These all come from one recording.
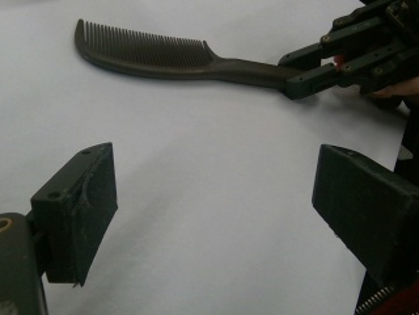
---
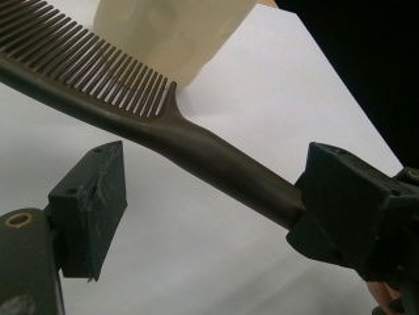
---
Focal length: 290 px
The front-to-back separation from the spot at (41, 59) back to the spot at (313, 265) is 7.2 inches.
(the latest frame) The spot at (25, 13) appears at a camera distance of 3.5 inches.
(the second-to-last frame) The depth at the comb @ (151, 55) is 8.4 inches.
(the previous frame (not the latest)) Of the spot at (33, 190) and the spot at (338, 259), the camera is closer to the spot at (33, 190).
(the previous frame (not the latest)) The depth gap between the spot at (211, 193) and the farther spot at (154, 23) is 2.5 inches.
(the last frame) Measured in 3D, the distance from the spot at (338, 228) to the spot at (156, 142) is 2.4 inches.
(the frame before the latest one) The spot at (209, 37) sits 10.4 inches from the camera.
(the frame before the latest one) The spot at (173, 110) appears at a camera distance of 7.8 inches.
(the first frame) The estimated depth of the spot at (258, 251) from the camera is 6.8 inches.
